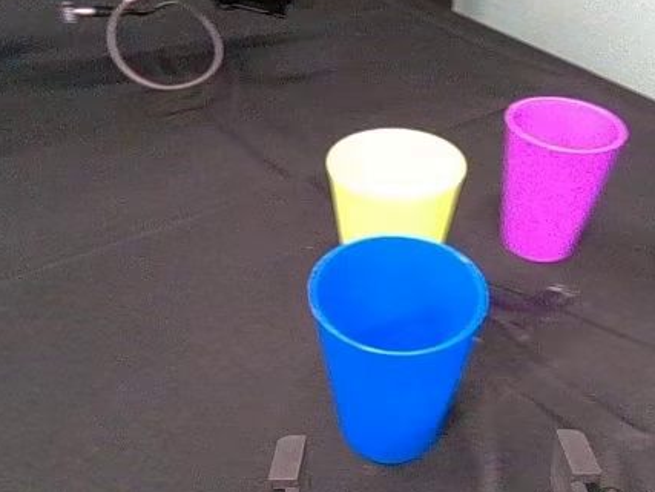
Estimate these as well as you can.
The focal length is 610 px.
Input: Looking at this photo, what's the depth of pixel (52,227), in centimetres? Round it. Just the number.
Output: 39
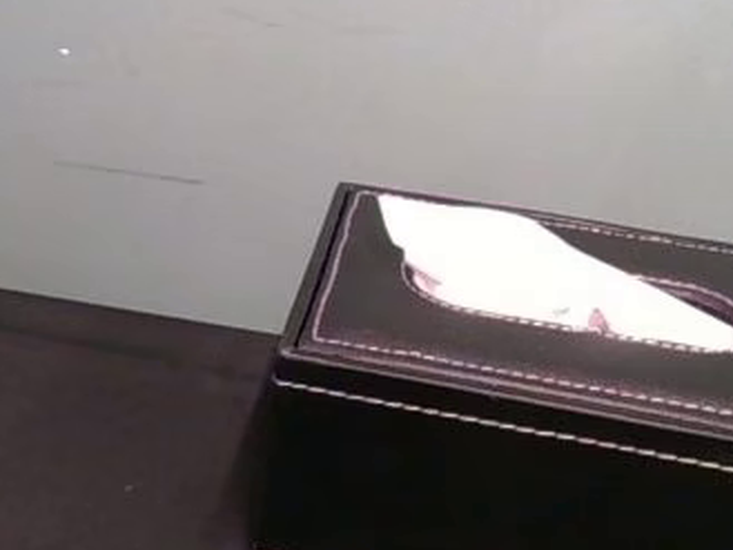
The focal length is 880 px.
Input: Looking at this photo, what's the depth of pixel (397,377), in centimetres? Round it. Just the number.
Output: 25
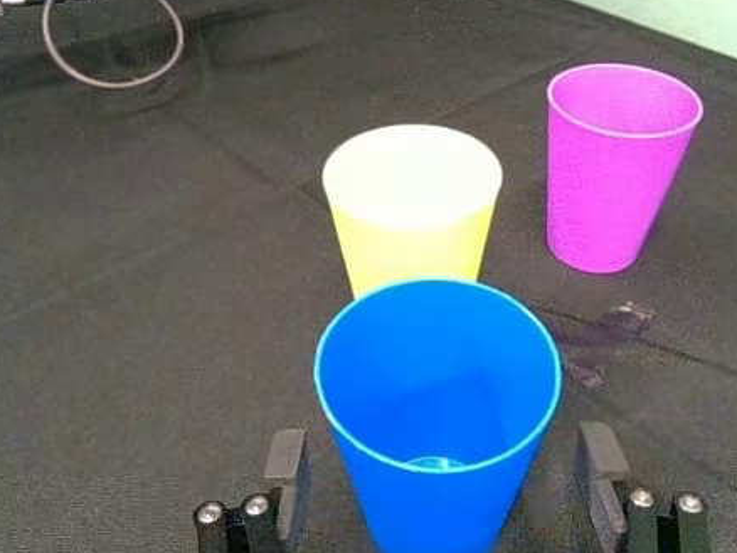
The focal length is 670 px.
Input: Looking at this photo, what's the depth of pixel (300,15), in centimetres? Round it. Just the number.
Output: 55
